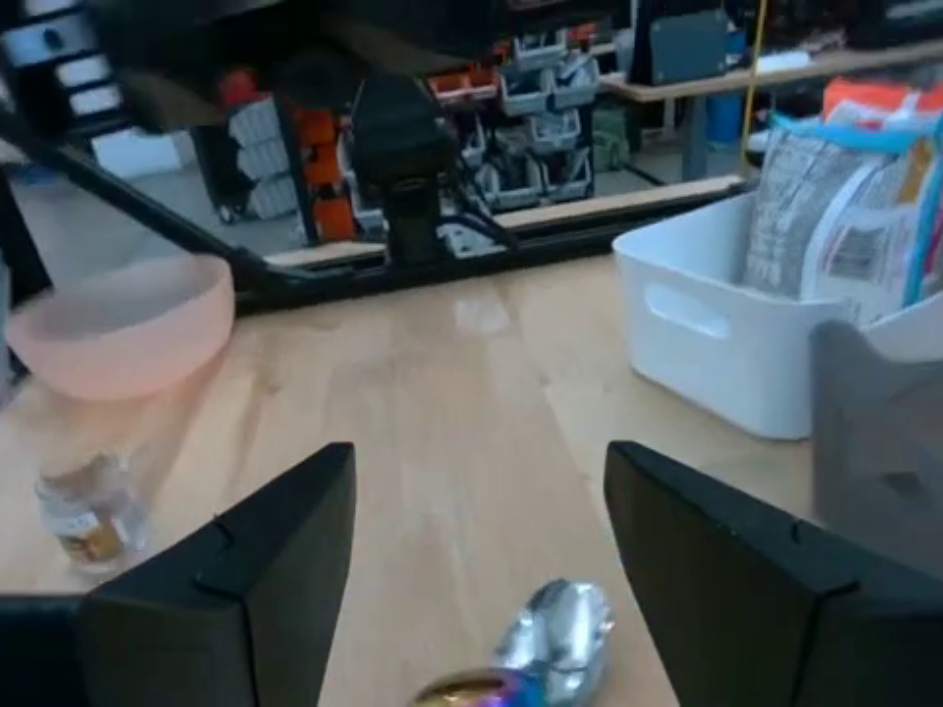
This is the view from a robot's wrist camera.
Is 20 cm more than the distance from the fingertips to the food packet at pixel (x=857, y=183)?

nope

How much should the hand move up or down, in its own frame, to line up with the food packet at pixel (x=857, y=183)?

up by 2.3 cm

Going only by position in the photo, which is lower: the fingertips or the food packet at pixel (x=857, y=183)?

the fingertips

